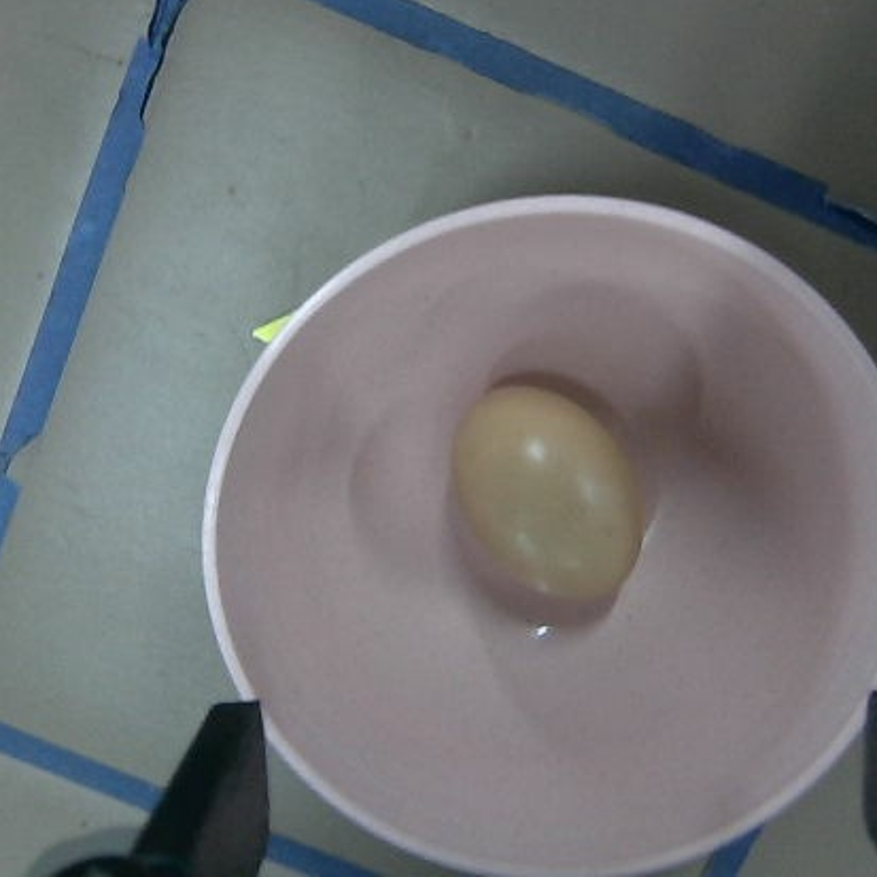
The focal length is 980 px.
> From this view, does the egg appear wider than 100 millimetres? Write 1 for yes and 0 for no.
0
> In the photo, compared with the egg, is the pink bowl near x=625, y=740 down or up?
down
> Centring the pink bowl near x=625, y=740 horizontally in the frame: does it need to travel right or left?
left
